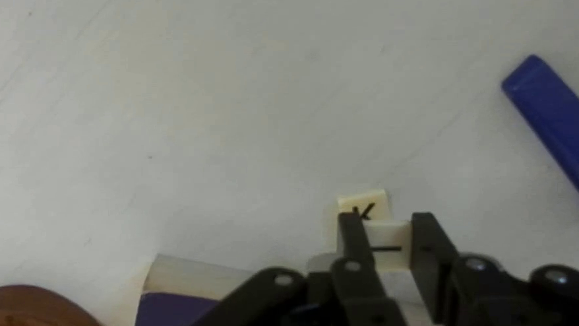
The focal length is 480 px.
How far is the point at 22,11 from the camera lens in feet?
0.501

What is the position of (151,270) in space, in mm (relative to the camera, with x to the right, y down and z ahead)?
(-49, 38, 170)

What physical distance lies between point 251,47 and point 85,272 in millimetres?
106

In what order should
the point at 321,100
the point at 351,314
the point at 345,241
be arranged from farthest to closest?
the point at 321,100 → the point at 345,241 → the point at 351,314

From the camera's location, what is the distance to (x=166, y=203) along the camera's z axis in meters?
0.178

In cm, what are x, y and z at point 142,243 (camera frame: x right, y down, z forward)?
(-5.5, 3.0, 18.3)

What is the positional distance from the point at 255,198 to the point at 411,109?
0.065m

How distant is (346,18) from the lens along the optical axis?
0.525 ft

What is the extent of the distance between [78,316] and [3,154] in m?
0.066

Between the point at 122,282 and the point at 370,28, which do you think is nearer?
the point at 370,28

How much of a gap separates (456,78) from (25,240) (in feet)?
0.544

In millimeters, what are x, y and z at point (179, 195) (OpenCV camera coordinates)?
(-40, 12, 177)

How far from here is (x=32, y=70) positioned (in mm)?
159

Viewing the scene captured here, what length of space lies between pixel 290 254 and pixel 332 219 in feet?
0.072

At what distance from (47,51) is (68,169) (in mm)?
40

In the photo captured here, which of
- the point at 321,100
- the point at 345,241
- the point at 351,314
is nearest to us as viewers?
the point at 351,314

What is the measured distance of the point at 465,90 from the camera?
171 mm

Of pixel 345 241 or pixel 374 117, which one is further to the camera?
pixel 374 117

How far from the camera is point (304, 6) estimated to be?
0.158 m

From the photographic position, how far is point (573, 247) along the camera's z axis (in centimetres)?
19.9

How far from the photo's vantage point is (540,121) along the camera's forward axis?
164 millimetres

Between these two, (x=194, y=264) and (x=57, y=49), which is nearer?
(x=57, y=49)

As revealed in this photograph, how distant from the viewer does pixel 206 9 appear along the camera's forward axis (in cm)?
15.6
